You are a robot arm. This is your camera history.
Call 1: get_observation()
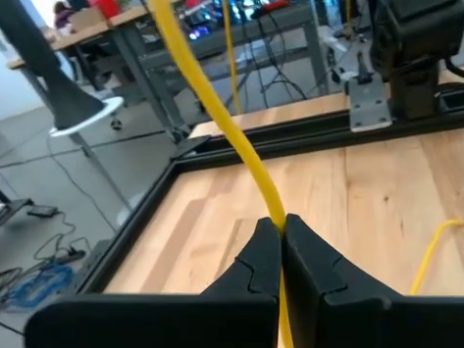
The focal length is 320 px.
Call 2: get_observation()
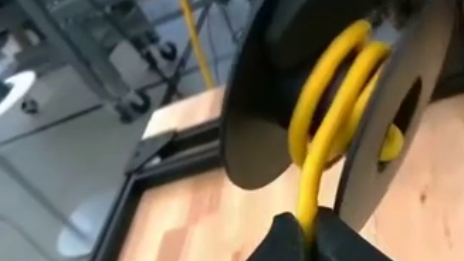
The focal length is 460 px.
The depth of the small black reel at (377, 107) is 10 centimetres.
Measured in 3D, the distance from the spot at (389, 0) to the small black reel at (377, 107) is 4 centimetres.
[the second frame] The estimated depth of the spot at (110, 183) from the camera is 218 centimetres.
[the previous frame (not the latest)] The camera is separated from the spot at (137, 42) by 226 centimetres.
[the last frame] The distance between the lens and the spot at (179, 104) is 69 centimetres.
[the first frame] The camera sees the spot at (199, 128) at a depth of 68 centimetres.
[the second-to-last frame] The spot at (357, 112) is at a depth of 44 centimetres.
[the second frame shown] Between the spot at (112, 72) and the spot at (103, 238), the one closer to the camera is the spot at (103, 238).
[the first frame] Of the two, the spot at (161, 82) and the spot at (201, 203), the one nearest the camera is the spot at (201, 203).
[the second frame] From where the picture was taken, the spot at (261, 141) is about 12 centimetres away.
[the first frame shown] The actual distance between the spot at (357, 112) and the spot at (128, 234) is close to 35 centimetres.
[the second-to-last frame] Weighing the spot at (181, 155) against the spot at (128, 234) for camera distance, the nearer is the spot at (128, 234).
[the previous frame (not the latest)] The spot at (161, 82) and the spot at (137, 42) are 32 centimetres apart.
